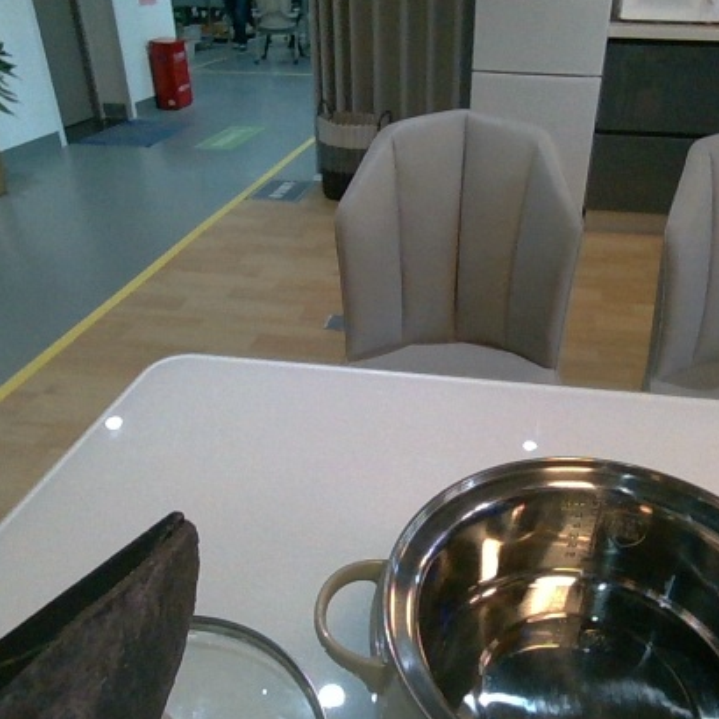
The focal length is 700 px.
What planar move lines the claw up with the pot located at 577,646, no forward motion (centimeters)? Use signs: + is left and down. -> -9.5, 29.4
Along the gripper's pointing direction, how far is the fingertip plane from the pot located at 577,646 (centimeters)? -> 23.0
